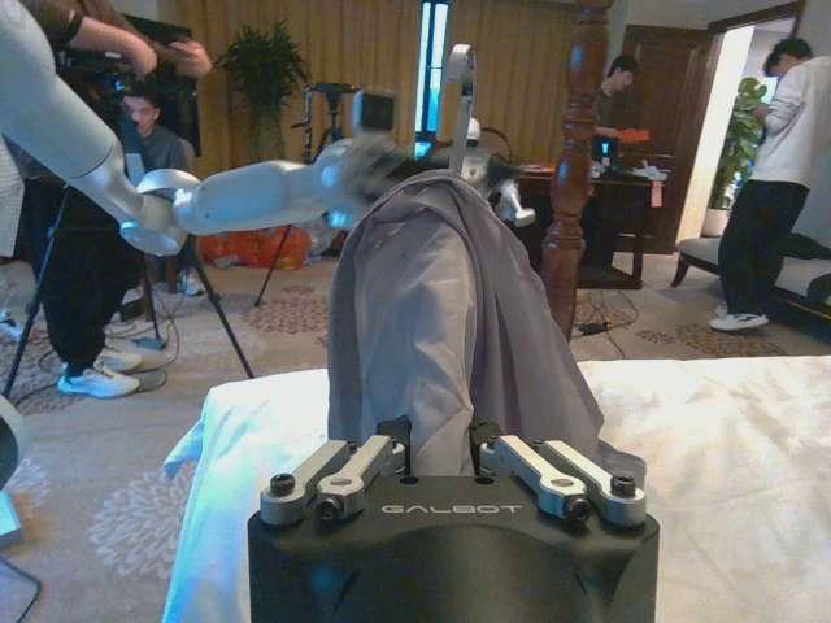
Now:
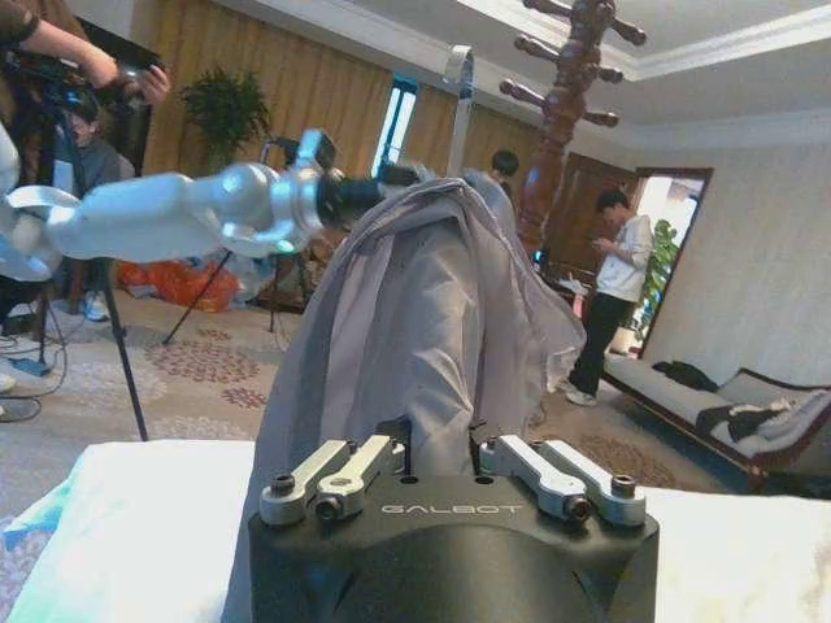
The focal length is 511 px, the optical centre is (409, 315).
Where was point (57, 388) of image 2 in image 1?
[176, 358]
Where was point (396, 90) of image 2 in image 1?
[427, 4]
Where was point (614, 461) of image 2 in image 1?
[717, 347]
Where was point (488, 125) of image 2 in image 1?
[529, 19]
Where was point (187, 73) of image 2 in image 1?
[218, 39]
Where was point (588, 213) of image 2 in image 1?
[657, 91]
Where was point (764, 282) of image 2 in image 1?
out of view
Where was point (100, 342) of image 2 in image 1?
[201, 312]
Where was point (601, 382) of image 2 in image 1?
[695, 270]
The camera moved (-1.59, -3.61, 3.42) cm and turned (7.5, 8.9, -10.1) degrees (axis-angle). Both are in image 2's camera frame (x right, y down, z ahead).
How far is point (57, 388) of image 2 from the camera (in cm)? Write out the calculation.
Match in image 1: (176, 358)
Lens distortion: small
Corrected for the turn = (176, 358) rotated by (-7.5, -8.9, 10.1) degrees = (57, 379)
Parallax in y = 379 - 388 = -9 px, too small to triangulate
Depth by eye ~ 201.1 cm
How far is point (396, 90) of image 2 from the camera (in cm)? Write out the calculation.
Match in image 1: (427, 4)
Lens distortion: small
Corrected for the turn = (427, 4) rotated by (-7.5, -8.9, 10.1) degrees = (394, 90)
Parallax in x = 394 - 396 = -2 px, too small to triangulate
Depth by eye ~ 515.2 cm
